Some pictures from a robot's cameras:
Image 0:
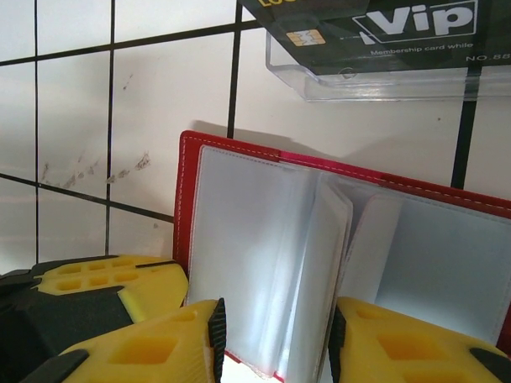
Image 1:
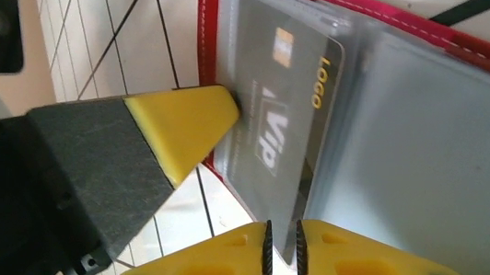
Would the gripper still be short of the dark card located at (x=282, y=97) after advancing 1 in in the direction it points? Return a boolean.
true
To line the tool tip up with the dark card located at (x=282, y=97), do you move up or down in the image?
up
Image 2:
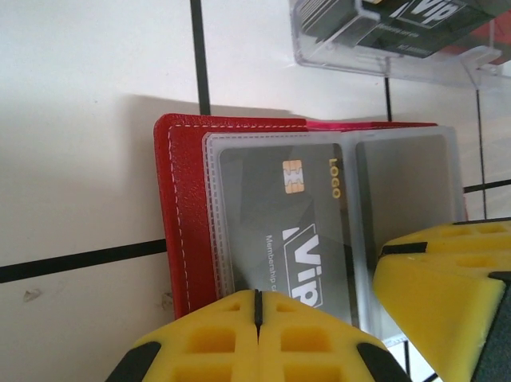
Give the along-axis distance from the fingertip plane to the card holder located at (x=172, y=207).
0.3 in
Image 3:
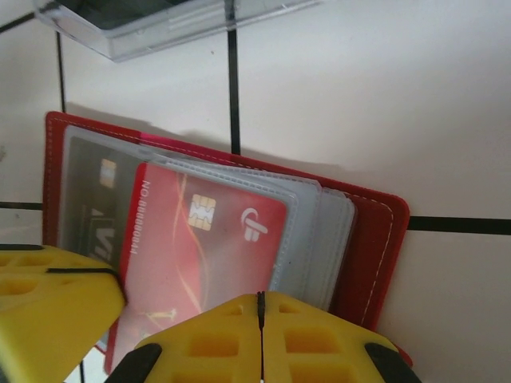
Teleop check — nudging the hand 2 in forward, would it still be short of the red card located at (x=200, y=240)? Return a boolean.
false
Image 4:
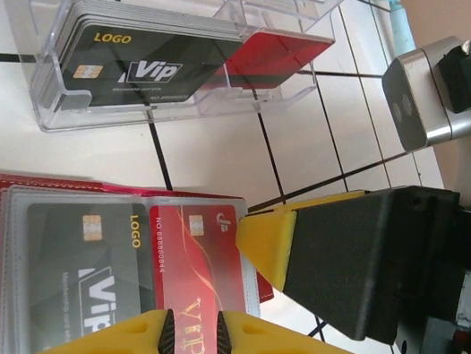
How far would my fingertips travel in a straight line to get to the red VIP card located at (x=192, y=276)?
3.5 in
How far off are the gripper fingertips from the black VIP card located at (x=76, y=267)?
2.9 in
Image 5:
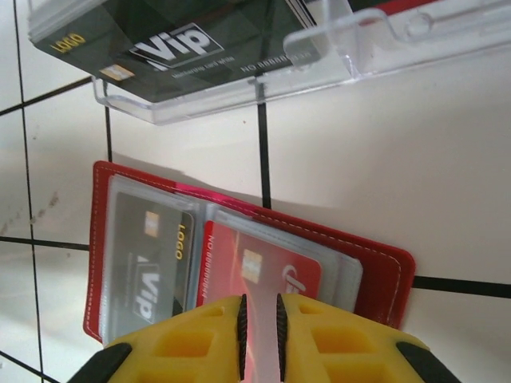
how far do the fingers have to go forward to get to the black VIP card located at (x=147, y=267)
1.9 in
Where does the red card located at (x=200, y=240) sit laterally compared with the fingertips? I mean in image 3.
left: 0.8 in
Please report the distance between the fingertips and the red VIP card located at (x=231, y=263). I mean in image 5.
1.2 in
